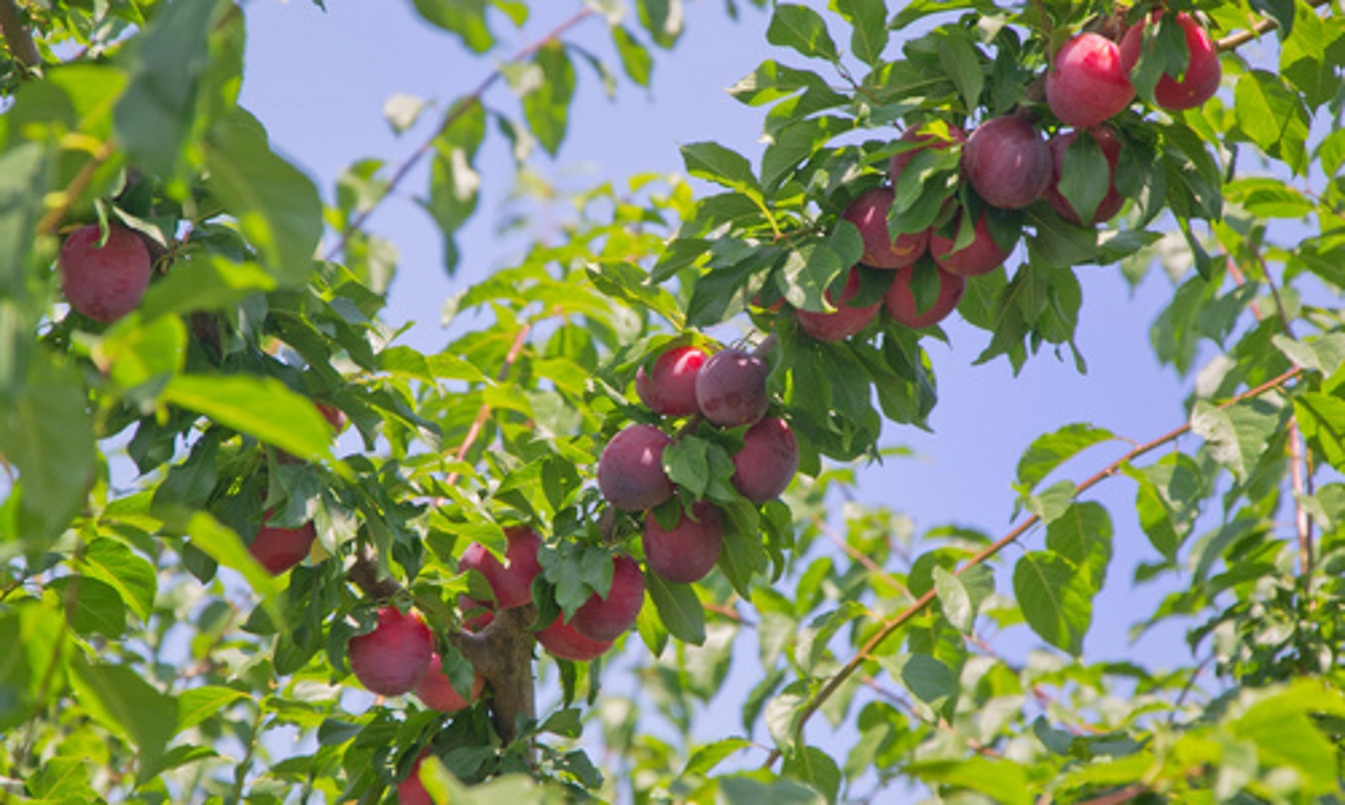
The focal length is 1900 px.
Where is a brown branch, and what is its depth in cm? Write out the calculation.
Pixel: (991, 551)
Edges: (766, 760), (1298, 368)
Apparent size = sqrt((1298 - 766)**2 + (760 - 368)**2) = 661 px
Actual size ~ 42.6 cm
Depth = focal length * actual size / apparent size = 1900 * 42.6 / 661 = 122.5 cm
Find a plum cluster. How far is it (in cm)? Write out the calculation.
Pixel: (1005, 173)
Edges: (801, 328), (1198, 28)
Apparent size = sqrt((1198 - 801)**2 + (328 - 28)**2) = 498 px
Actual size ~ 27.3 cm
Depth = focal length * actual size / apparent size = 1900 * 27.3 / 498 = 104.2 cm
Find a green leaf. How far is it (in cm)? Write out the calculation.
Pixel: (264, 197)
Edges: (221, 119), (307, 277)
Apparent size = sqrt((307 - 221)**2 + (277 - 119)**2) = 180 px
Actual size ~ 6.8 cm
Depth = focal length * actual size / apparent size = 1900 * 6.8 / 180 = 71.8 cm
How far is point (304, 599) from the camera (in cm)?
117.5
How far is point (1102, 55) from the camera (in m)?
1.017
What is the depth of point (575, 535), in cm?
112.9
